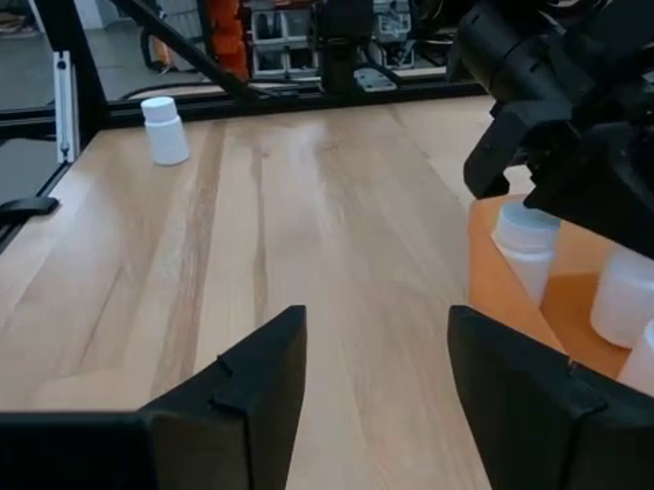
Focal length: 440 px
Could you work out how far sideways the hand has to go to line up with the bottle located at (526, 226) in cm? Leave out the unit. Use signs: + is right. 9.8
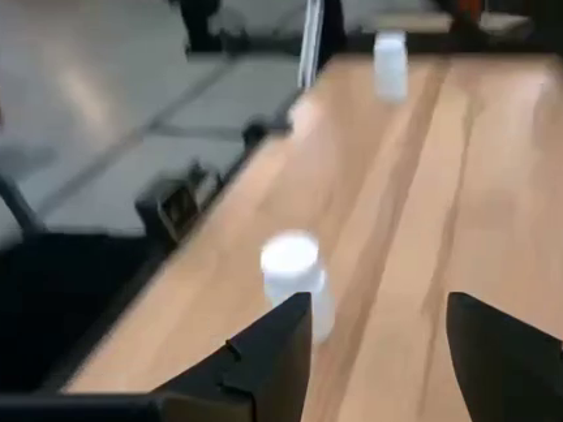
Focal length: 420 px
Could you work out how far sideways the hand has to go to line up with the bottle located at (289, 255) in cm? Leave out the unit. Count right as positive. -3.8
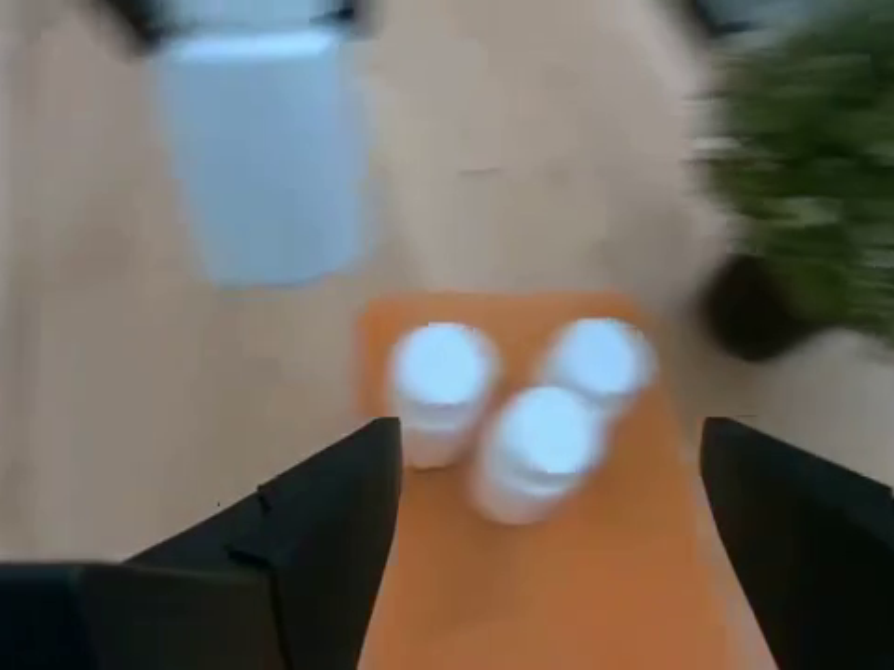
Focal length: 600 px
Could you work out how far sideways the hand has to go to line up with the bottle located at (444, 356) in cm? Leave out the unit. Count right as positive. -2.8
